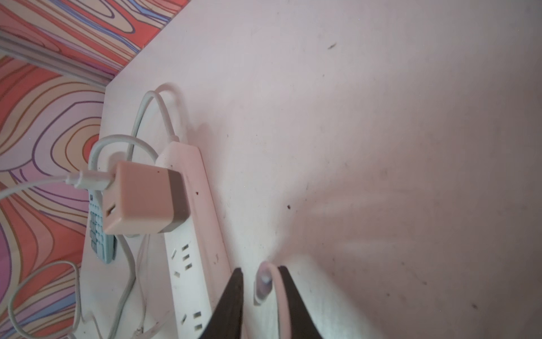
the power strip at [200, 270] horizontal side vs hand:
left
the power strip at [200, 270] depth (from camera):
13 cm
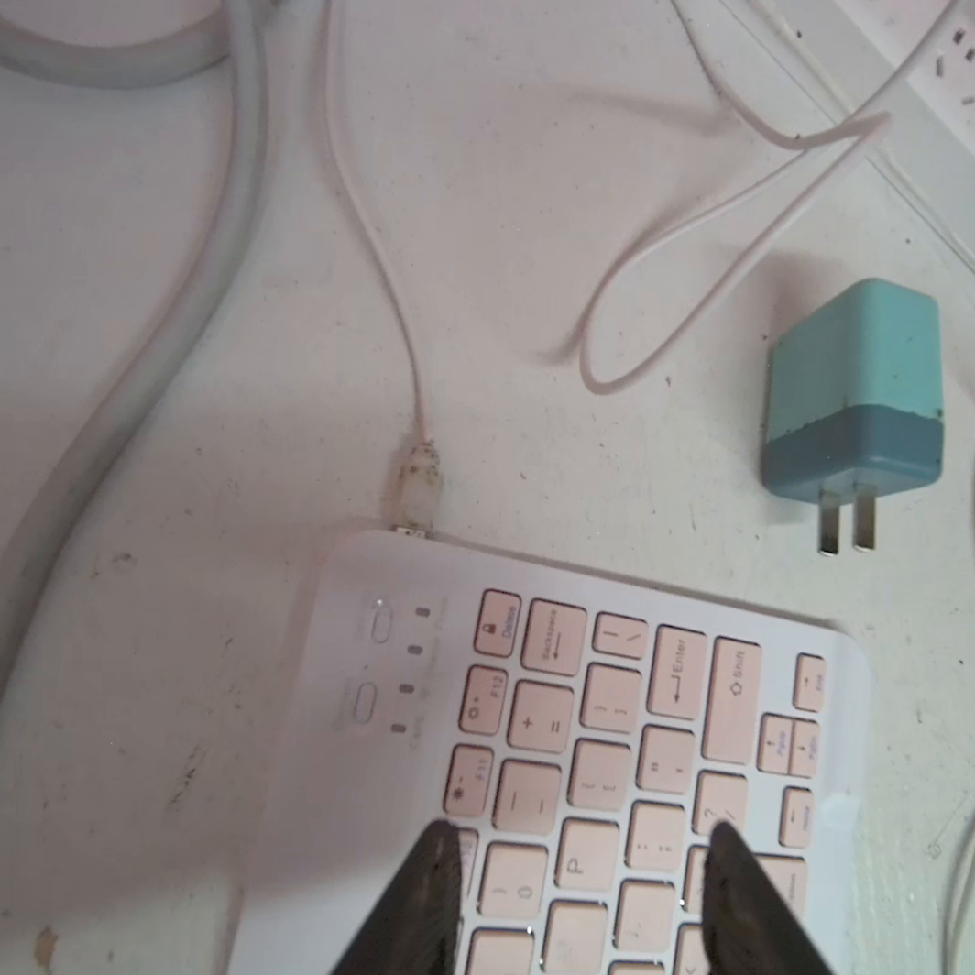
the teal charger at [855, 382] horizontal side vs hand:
right
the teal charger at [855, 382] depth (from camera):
15 cm
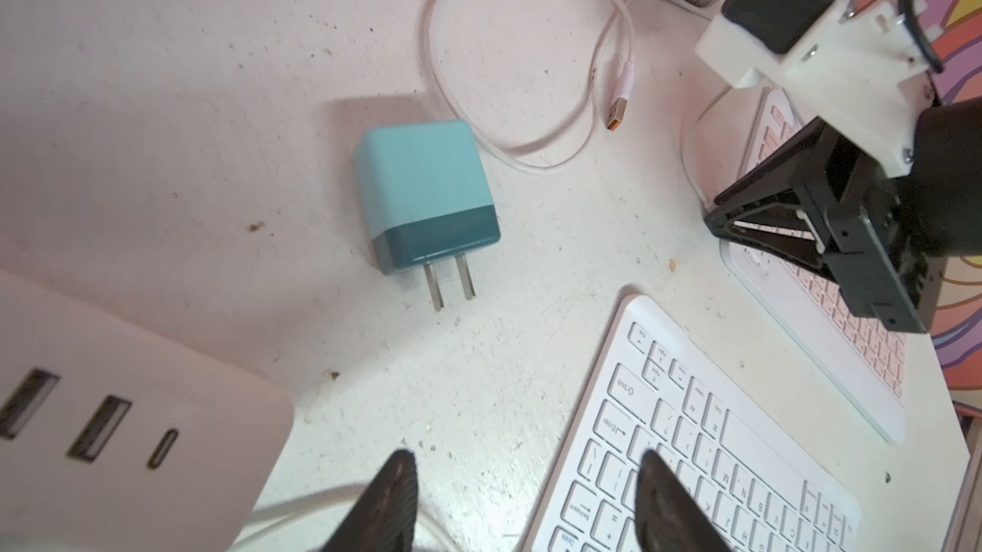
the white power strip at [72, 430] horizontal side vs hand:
left
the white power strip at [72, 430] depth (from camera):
9 cm
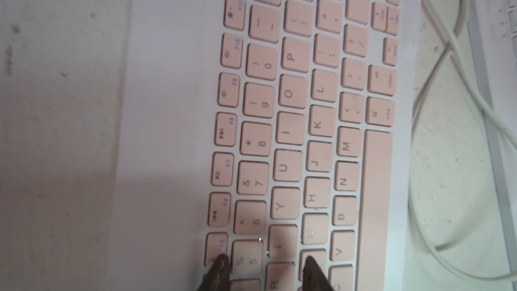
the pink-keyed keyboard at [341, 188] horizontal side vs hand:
right
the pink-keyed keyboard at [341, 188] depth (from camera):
11 cm
